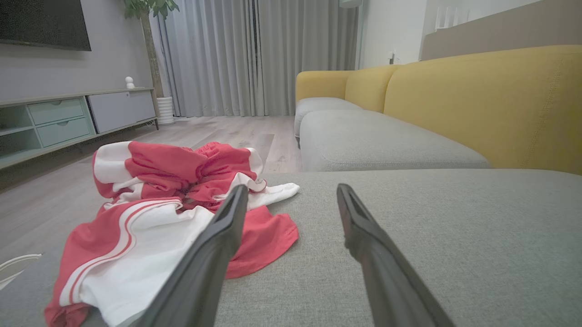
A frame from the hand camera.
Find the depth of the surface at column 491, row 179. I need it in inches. 16.8
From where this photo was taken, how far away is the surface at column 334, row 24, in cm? 327.9
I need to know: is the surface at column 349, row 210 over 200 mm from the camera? No.
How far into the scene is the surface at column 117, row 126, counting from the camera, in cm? 205.2
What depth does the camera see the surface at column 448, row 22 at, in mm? 1549
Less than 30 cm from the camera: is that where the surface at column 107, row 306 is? Yes.
